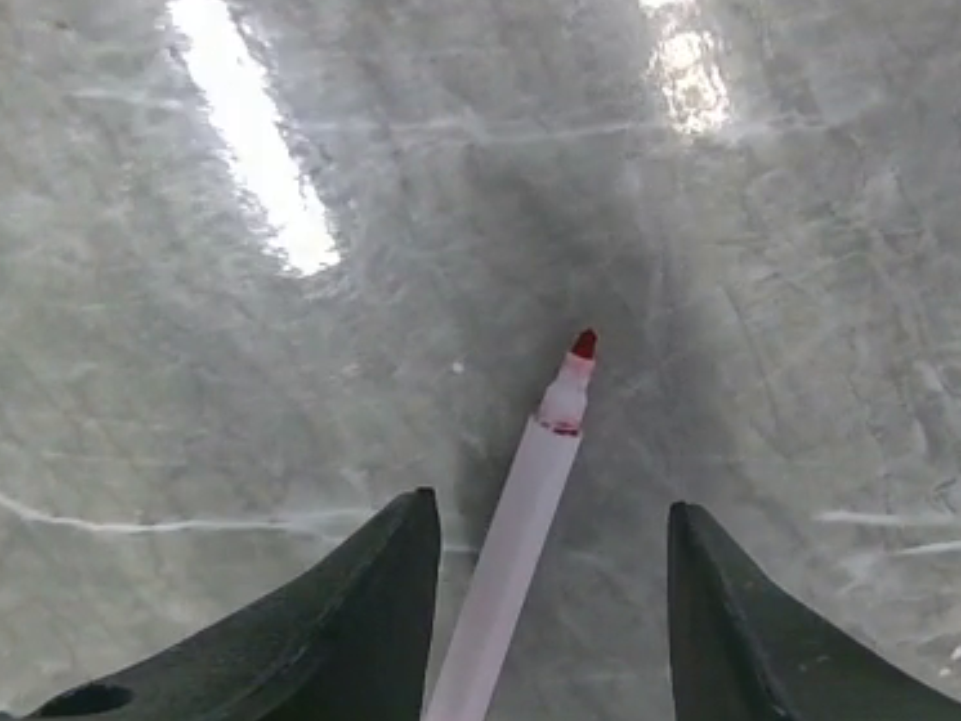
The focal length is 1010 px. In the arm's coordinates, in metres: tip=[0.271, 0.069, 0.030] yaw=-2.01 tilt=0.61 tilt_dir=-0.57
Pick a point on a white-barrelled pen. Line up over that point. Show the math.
White-barrelled pen: pixel (550, 446)
Where the gripper would land: (549, 480)
Error right in the picture ≈ -0.001 m
Error up in the picture ≈ 0.006 m
Picture right, in the arm's axes = (cos(yaw), sin(yaw)) = (cos(-2.01), sin(-2.01)) = (-0.425, -0.905)
Picture up, in the arm's axes = (-sin(yaw), cos(yaw)) = (0.905, -0.425)
Move = error right × picture right + error up × picture up = -0.001 × (-0.425, -0.905) + 0.006 × (0.905, -0.425) = (0.006, -0.002) m
Goal = tip + move = (0.271, 0.069) + (0.006, -0.002) = (0.277, 0.067) m
Distance to move = √(0.006² + (-0.002)²) = 0.006 m
Lined up before the move (within 0.02 m)? 0.006 < 0.02, so yes
